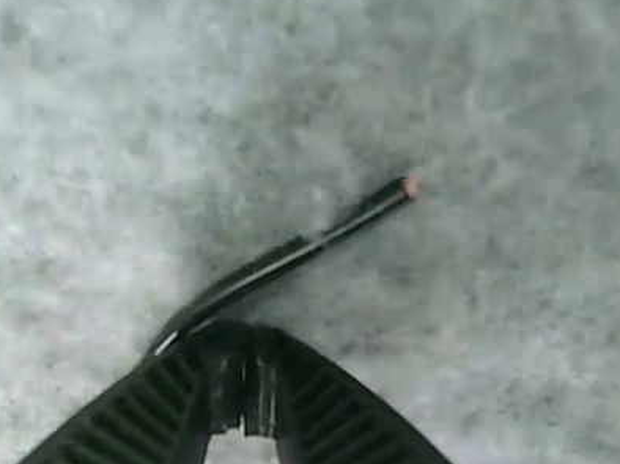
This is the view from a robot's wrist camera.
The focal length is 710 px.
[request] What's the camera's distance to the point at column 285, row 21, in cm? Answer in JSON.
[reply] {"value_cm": 8.8}
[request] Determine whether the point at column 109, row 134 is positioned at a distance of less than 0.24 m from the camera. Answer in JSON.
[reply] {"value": true}
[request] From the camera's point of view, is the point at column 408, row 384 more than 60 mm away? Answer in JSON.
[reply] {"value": true}
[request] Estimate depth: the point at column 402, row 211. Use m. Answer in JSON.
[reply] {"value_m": 0.102}
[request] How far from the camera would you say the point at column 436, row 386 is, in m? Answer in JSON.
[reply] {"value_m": 0.120}
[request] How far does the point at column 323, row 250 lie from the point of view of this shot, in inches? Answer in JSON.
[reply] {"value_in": 4.2}
